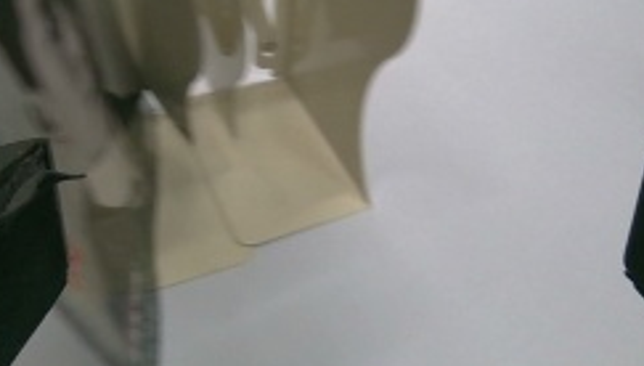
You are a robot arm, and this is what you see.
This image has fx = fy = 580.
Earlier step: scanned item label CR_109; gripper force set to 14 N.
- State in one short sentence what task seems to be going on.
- The gripper seems to be handling a thin item at or near a beige stand on a white surface.
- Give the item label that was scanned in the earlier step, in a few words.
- CR_109
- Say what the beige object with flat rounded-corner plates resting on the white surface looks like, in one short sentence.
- It looks like a beige bookend or divider-style stand with flat base plates.
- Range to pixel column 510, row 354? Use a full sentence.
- Pixel column 510, row 354 has a depth from the camera of 29.7 cm.
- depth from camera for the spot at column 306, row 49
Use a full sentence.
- The depth of the spot at column 306, row 49 is 37.6 cm.
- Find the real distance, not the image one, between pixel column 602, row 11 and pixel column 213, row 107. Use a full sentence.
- The segment joining pixel column 602, row 11 and pixel column 213, row 107 has a length of 38.3 cm.
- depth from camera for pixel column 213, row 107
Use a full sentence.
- Along the camera's viewing axis, pixel column 213, row 107 is 40.1 cm out.
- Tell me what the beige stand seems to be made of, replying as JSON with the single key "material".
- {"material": "painted metal or plastic"}
